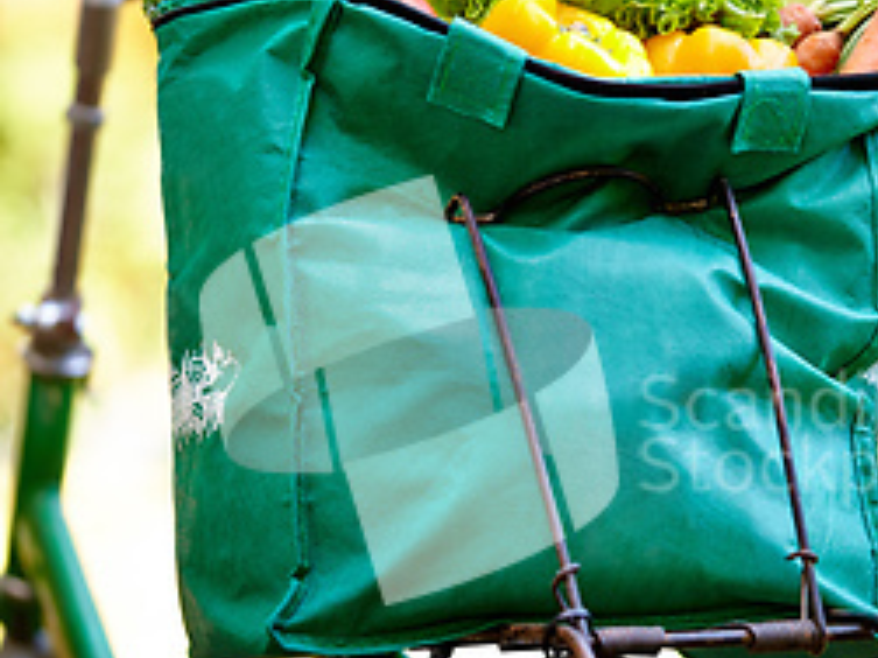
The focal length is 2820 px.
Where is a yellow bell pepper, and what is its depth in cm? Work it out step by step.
Pixel: (564, 33)
Edges: (494, 5), (648, 68)
Apparent span = sqrt((648 - 494)^2 + (68 - 5)^2) = 166 px
Actual span ≈ 8.8 cm
Distance from the camera = focal length * actual span / apparent span = 2820 * 8.8 / 166 = 149.5 cm
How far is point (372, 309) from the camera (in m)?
1.421
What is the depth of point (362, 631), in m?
1.426
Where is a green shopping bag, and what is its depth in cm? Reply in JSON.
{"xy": [592, 306], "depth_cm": 142.8}
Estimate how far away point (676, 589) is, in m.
1.422
